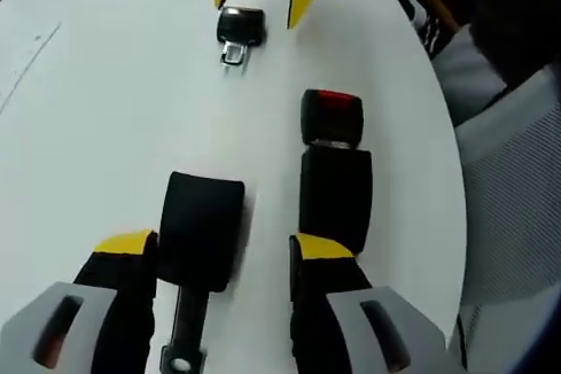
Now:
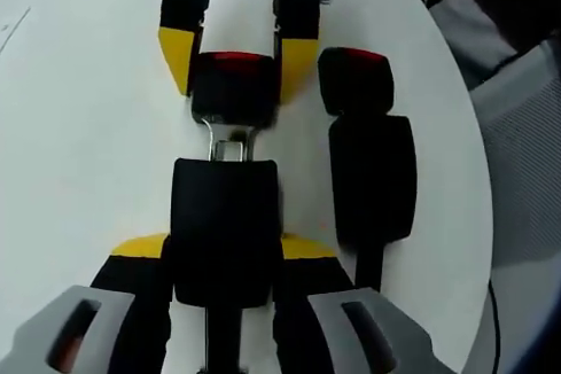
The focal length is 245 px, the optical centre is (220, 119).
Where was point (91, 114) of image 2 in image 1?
[114, 122]
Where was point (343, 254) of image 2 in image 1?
hidden
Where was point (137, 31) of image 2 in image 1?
[158, 57]
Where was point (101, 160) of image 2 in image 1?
[118, 160]
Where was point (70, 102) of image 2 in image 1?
[97, 110]
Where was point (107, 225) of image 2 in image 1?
[115, 212]
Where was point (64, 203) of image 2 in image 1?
[83, 191]
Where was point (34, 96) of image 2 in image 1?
[66, 101]
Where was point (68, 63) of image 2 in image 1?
[97, 77]
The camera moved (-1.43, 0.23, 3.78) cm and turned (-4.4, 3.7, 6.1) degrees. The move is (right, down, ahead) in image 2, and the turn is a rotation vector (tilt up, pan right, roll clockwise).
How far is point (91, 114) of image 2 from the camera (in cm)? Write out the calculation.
Match in image 1: (114, 122)
Lens distortion: too large to triangulate
Depth ≈ 16.3 cm
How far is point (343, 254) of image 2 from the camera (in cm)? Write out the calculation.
Match in image 1: hidden, so can't triangulate
Depth ≈ 11.7 cm
